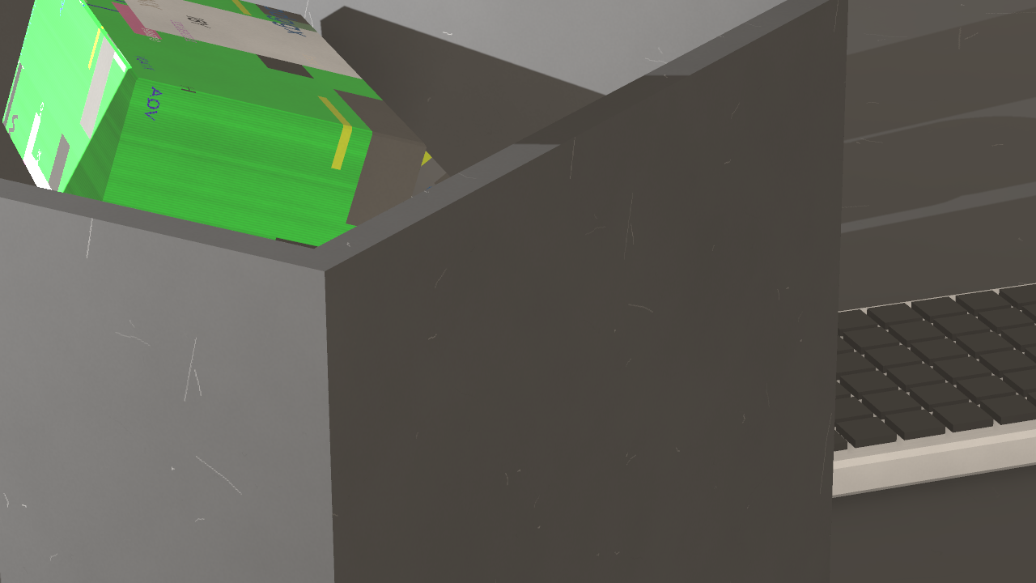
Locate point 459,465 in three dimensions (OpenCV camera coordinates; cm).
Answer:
(-1.4, 4.2, 77.1)

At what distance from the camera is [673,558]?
882 mm

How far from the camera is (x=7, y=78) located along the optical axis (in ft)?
3.553

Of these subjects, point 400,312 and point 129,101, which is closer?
point 400,312

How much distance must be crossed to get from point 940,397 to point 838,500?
0.066m

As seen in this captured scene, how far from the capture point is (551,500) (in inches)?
32.07

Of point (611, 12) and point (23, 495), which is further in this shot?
point (611, 12)

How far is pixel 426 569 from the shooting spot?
30.21 inches

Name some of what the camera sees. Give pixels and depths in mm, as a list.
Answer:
- box [206,117]: 846 mm

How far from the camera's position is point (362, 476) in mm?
734

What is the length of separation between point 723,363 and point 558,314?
10.0 cm

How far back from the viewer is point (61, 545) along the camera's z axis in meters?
0.778

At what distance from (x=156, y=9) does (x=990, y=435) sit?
356 mm

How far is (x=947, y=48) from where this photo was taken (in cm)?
159.3

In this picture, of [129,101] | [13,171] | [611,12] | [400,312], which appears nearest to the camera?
[400,312]

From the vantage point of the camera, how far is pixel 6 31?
3.531ft

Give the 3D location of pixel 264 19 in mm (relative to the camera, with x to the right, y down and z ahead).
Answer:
(-78, -83, 972)

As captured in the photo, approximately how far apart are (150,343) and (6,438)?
0.058m
